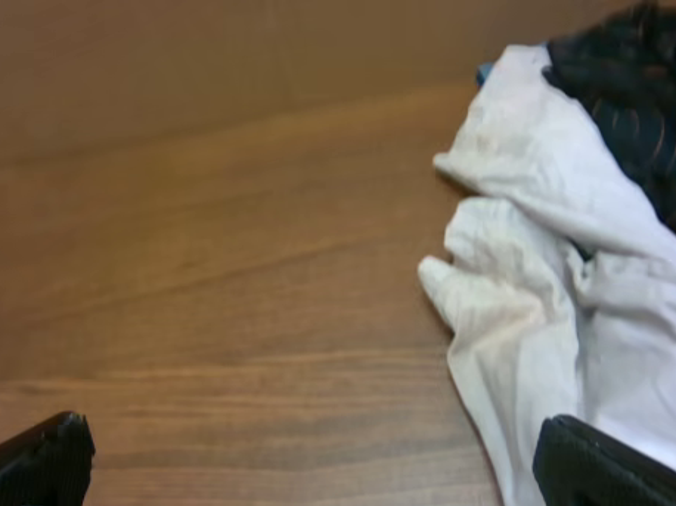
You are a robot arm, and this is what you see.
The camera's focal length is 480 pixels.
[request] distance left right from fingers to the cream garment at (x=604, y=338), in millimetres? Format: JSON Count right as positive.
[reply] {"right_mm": 181}
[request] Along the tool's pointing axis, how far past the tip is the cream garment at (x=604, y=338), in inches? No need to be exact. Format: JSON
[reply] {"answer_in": 7}
